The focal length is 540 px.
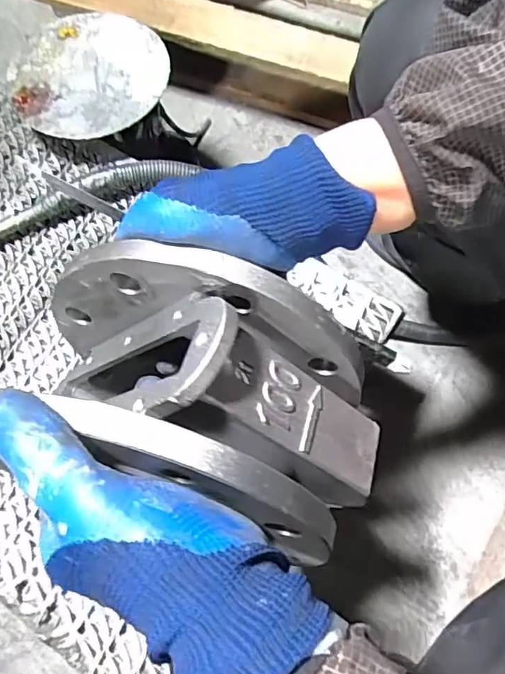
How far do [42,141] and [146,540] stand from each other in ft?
1.671

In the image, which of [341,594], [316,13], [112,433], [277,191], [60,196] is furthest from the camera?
[316,13]

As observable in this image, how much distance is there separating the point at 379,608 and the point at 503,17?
577 millimetres

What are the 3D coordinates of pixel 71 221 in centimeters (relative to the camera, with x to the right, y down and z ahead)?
(-18.5, -11.8, 54.7)

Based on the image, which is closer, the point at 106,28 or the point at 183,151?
the point at 106,28

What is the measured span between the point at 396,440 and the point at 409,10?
477mm

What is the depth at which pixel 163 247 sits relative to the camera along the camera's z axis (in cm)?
28.9

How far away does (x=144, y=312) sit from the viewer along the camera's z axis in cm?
32.8

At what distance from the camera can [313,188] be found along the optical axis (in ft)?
0.867

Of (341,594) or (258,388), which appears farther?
(341,594)

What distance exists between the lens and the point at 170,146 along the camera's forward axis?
27.94 inches

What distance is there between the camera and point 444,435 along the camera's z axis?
66.1 centimetres

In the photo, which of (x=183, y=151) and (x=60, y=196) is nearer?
(x=60, y=196)

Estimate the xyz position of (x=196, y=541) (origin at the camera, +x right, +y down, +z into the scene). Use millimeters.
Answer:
(-20, 72, 193)

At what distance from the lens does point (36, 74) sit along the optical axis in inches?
21.65

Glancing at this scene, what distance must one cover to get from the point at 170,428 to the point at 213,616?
0.078 m

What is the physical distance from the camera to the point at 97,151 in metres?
0.565

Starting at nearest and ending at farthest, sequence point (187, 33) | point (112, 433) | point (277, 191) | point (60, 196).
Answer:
point (112, 433), point (277, 191), point (60, 196), point (187, 33)

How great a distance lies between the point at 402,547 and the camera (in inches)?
24.55

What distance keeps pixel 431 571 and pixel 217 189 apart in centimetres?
53.0

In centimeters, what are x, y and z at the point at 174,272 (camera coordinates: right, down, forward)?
(-4.2, -3.5, 28.6)

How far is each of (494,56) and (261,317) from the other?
168 millimetres

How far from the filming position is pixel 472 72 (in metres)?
0.237
